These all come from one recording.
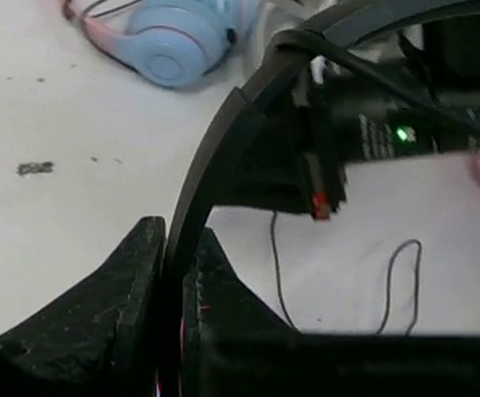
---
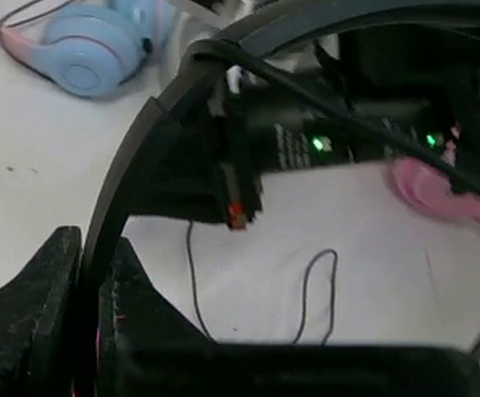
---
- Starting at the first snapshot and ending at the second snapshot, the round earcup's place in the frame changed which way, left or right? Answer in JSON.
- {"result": "left"}
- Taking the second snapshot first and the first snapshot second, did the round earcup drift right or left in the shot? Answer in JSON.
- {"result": "right"}
